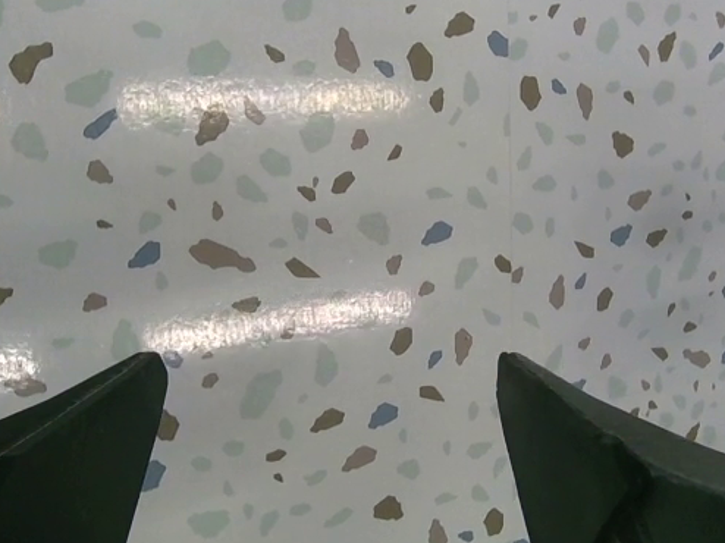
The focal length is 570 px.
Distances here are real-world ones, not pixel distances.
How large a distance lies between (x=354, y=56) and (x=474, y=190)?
9.6 cm

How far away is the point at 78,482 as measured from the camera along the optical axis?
10.1 centimetres

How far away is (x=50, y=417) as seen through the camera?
3.88 inches

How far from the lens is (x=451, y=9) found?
29.3cm

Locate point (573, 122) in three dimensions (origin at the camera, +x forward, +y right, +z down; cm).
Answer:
(33.5, 12.4, -8.7)

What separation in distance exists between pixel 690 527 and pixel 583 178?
0.31 meters

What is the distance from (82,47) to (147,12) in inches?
1.19

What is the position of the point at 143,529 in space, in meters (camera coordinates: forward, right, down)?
(0.268, -0.104, 0.122)

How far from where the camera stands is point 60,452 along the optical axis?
0.313 ft

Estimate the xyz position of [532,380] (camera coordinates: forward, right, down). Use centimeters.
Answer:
(12.2, 3.6, 2.3)

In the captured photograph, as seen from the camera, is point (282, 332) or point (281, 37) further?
point (282, 332)

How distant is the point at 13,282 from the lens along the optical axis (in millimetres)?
232

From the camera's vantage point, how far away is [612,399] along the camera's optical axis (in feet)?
1.25

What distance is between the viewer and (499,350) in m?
0.34

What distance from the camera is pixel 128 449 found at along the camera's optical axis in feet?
0.41

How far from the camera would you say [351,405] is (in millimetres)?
303

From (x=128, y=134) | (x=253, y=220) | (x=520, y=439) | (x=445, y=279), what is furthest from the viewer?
(x=445, y=279)

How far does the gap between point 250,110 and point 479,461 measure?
0.24 metres

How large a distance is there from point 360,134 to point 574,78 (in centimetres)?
14.0

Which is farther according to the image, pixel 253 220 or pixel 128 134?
pixel 253 220

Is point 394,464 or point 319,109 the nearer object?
point 319,109

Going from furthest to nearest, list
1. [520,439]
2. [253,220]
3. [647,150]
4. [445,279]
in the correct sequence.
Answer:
[647,150] > [445,279] > [253,220] > [520,439]

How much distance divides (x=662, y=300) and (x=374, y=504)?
0.24 meters
